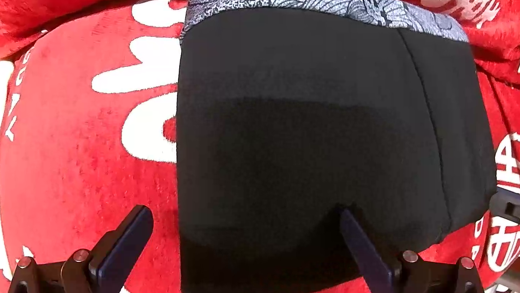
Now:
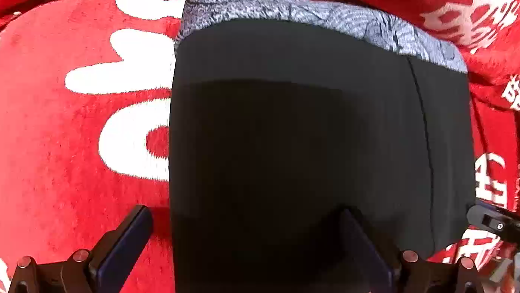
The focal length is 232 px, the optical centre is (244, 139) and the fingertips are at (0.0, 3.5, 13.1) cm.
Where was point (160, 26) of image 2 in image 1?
[172, 31]
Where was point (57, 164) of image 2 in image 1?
[84, 154]
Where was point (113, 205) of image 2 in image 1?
[134, 188]
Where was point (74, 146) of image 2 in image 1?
[99, 138]
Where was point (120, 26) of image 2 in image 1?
[138, 35]
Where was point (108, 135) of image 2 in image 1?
[129, 127]
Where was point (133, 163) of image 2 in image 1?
[152, 149]
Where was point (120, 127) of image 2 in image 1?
[140, 119]
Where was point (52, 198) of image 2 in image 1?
[79, 185]
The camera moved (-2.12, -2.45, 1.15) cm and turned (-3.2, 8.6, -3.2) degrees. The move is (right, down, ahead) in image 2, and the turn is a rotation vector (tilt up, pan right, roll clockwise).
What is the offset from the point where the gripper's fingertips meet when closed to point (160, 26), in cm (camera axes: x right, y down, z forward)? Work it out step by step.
Match in image 1: (172, 31)
Lens distortion: too large to triangulate
Estimated depth: about 17.2 cm
Right of the camera: about -7.2 cm
Down from the camera: about -9.7 cm
Offset = (right, down, depth) - fingertips = (-7.2, -9.7, 17.2) - (0.0, 3.5, 13.1) = (-7.2, -13.2, 4.1) cm
Would closing now pinch that exact spot? no
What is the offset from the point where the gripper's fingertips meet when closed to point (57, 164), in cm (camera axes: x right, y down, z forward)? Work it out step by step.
Match in image 1: (84, 154)
Lens distortion: too large to triangulate
Estimated depth: about 14.4 cm
Right of the camera: about -15.5 cm
Down from the camera: about 2.0 cm
Offset = (right, down, depth) - fingertips = (-15.5, 2.0, 14.4) - (0.0, 3.5, 13.1) = (-15.5, -1.5, 1.3) cm
Would closing now pinch that exact spot? no
